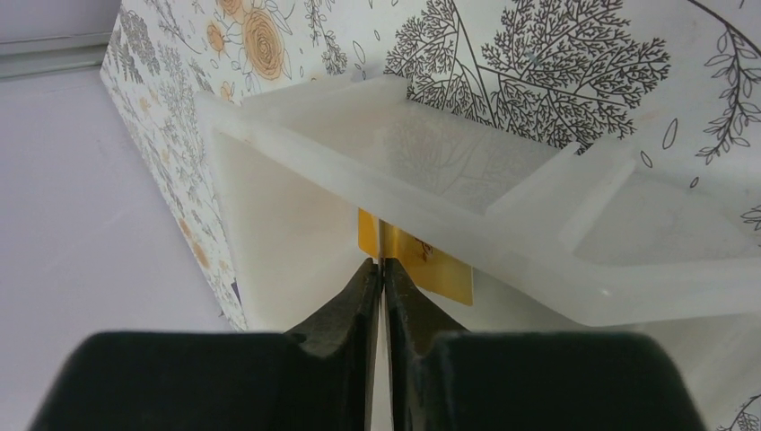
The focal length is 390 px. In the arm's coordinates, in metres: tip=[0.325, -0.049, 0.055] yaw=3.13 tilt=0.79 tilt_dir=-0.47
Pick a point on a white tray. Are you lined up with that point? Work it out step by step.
White tray: at (406, 190)
Spot straight below the gripper: (457, 214)
Offset right in the picture ≈ 0.032 m (measured parallel to the ground, though from here the point appears left of the landing spot)
Offset up in the picture ≈ 0.054 m
Picture right, in the arm's axes = (cos(yaw), sin(yaw)) = (cos(3.13), sin(3.13)) = (-1.000, 0.012)
Picture up, in the arm's axes = (-sin(yaw), cos(yaw)) = (-0.012, -1.000)
Move = offset right * picture right + offset up * picture up = 0.032 * (-1.000, 0.012) + 0.054 * (-0.012, -1.000) = (-0.033, -0.054) m
New position = tip + move = (0.325, -0.049) + (-0.033, -0.054) = (0.292, -0.103) m
Distance to move = sqrt((-0.033)^2 + (-0.054)^2) = 0.063 m
Lined up (within 0.02 m)? 0.063 >= 0.02, so no
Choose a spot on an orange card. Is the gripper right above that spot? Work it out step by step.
Orange card: at (424, 261)
Spot straight below the gripper: (457, 214)
Offset right in the picture ≈ -0.009 m
Offset up in the picture ≈ -0.025 m
Picture right, in the arm's axes = (cos(yaw), sin(yaw)) = (cos(3.13), sin(3.13)) = (-1.000, 0.012)
Picture up, in the arm's axes = (-sin(yaw), cos(yaw)) = (-0.012, -1.000)
Move = offset right * picture right + offset up * picture up = -0.009 * (-1.000, 0.012) + (-0.025) * (-0.012, -1.000) = (0.009, 0.025) m
New position = tip + move = (0.325, -0.049) + (0.009, 0.025) = (0.334, -0.024) m
Distance to move = sqrt(0.009^2 + 0.025^2) = 0.027 m
Lined up (within 0.02 m)? 0.027 >= 0.02, so no
